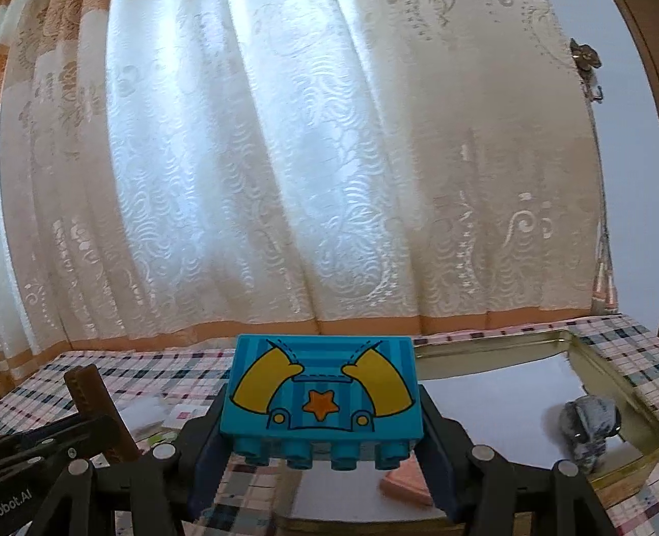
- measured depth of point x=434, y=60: 325 mm.
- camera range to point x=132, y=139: 393 mm.
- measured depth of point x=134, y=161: 401 mm.
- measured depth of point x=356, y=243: 405 mm.
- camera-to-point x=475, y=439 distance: 213 mm.
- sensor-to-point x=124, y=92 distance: 372 mm.
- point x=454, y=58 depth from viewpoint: 316 mm.
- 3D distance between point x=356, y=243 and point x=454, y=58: 291 mm.
